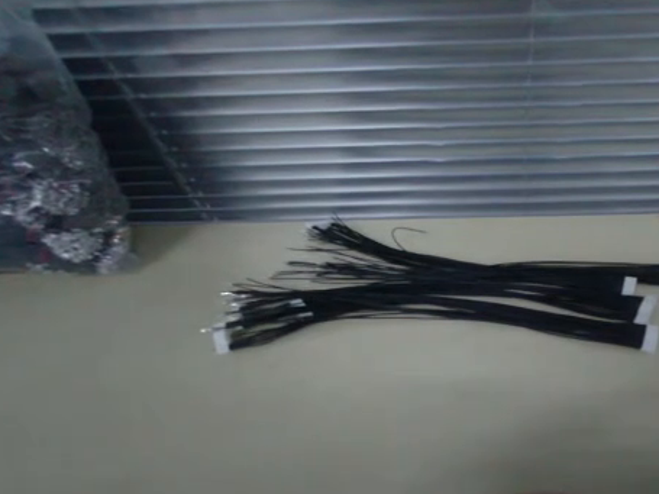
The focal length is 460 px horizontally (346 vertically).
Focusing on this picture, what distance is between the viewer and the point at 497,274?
0.357 metres

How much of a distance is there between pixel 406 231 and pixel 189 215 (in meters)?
0.236

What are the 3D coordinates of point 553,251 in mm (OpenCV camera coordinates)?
(195, 4, 375)

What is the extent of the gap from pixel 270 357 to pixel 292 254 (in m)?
0.157

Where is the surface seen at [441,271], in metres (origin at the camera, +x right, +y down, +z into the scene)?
(0.092, 0.027, 0.378)

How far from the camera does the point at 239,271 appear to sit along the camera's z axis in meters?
0.443

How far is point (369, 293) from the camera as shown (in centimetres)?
36.9

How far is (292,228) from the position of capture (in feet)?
1.619

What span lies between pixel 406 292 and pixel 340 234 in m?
0.132

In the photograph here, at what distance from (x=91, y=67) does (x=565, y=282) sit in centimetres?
47.9

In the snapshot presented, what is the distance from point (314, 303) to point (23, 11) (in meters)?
0.334

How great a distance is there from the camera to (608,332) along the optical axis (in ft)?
0.882

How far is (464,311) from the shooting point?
323 millimetres

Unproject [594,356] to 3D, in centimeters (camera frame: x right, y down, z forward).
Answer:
(16.4, 9.2, 25.4)

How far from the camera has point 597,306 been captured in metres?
0.294

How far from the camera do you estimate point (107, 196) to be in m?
0.465

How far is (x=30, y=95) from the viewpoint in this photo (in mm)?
428
